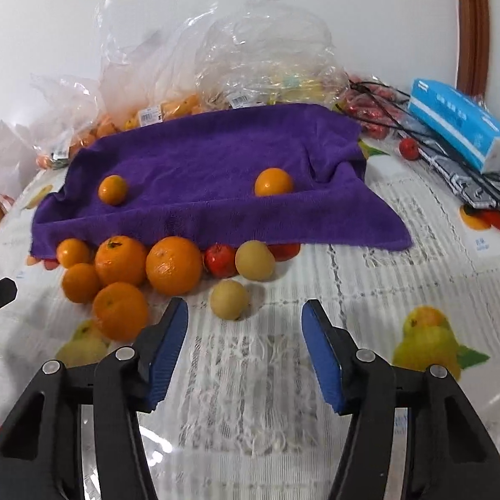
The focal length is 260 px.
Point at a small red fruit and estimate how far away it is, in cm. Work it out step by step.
Position in the image: (218, 256)
Opposite edges: (203, 261), (234, 260)
Size in pixels = √((234 - 203)² + (261 - 260)²) = 31 px
True size ≈ 2.2 cm
Depth = focal length × true size / size in pixels = 260 × 2.2 / 31 = 18.5 cm
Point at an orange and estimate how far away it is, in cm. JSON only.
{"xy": [174, 266], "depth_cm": 16.7}
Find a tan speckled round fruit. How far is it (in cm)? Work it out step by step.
Position in the image: (254, 260)
Opposite edges: (235, 260), (275, 260)
Size in pixels = 275 - 235 = 40 px
True size ≈ 2.7 cm
Depth = focal length × true size / size in pixels = 260 × 2.7 / 40 = 17.6 cm
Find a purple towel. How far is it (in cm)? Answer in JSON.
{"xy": [191, 172], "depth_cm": 28.6}
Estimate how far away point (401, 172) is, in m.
0.238
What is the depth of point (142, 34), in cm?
22.7
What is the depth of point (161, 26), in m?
0.237
